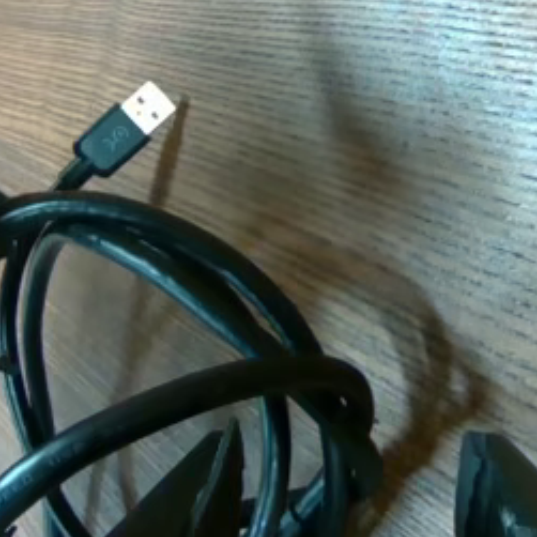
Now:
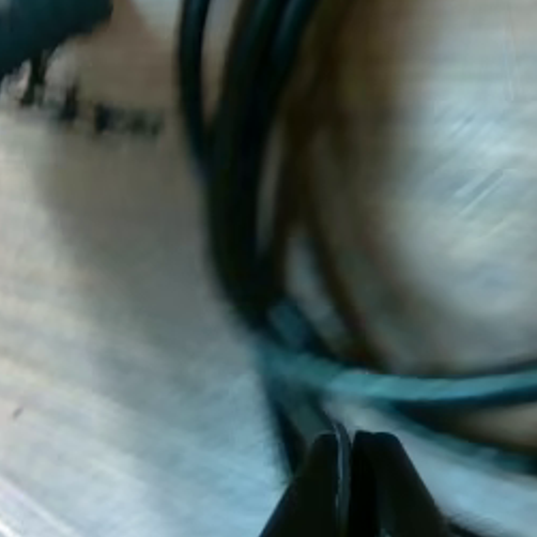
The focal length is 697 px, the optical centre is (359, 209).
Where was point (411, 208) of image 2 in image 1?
hidden
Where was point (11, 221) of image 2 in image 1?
hidden
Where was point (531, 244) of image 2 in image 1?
hidden
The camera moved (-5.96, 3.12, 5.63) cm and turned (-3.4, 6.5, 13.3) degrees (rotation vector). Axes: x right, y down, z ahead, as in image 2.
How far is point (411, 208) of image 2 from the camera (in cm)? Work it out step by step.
In image 1: hidden, so can't triangulate
Depth ≈ 12.6 cm
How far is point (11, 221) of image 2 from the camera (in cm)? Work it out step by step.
In image 1: hidden, so can't triangulate
Depth ≈ 20.5 cm
